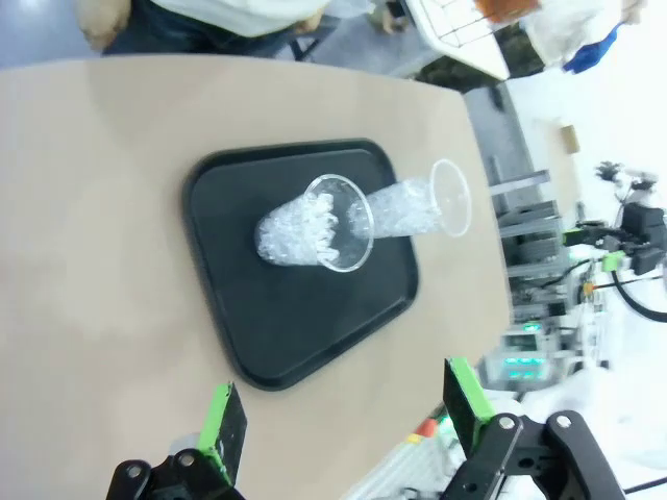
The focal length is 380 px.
1. Give the depth of the tray at (282, 338) relative to the camera. (in meters) Number only.
0.42
2. How far away from the viewer does the spot at (546, 341) sit in meters? Number only.
2.39
3. Out of the spot at (598, 321) and the spot at (192, 189), which is closer in?
spot at (192, 189)
4. I need the actual distance from the spot at (546, 341) to the tray at (282, 338), not the on-screen one. (in meters) Number only.
2.53
5. How far away from the viewer does the spot at (439, 282) sit in meters? Number only.
0.66
6. I'm checking: the spot at (447, 79) further than 0.9 m from the camera? (yes/no)
yes
